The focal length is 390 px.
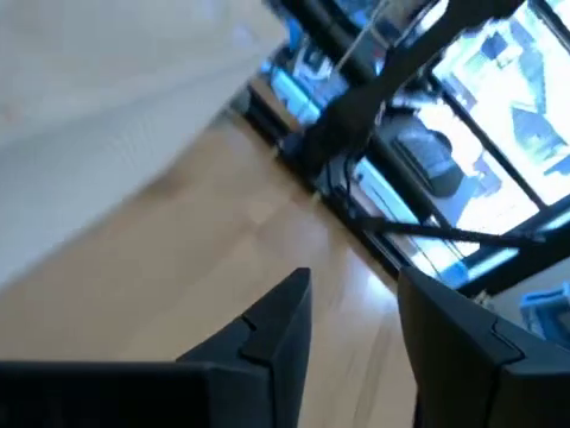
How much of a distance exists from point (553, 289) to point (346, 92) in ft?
9.241

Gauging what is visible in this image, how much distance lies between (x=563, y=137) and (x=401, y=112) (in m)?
2.482

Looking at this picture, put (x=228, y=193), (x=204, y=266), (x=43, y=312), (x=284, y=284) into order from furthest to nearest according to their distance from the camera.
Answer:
(x=228, y=193)
(x=204, y=266)
(x=43, y=312)
(x=284, y=284)

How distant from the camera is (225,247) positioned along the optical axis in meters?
0.464

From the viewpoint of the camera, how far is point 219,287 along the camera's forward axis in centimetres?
42.2

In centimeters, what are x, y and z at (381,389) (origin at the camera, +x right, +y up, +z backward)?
(12.7, -22.9, -48.9)

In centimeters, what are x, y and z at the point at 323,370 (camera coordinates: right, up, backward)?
(4.6, -18.4, -44.7)

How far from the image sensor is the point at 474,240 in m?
0.603

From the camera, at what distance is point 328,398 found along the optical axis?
0.425m

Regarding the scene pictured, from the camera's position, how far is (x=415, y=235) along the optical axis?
2.136 feet

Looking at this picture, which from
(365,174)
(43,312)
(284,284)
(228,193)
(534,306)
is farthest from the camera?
(534,306)

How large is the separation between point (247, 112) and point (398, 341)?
1.510ft

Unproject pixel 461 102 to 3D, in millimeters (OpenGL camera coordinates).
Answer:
(1476, 928, -3111)

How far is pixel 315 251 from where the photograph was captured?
22.89 inches

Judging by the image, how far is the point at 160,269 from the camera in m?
0.388

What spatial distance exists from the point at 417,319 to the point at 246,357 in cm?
4.7

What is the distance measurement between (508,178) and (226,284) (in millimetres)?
3294

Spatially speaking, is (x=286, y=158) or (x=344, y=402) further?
(x=286, y=158)

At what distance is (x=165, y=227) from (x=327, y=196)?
0.335 meters

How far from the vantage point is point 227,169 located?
0.561 meters

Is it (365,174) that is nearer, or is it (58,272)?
(58,272)

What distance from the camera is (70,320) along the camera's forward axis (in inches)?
12.14

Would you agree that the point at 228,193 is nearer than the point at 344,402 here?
No
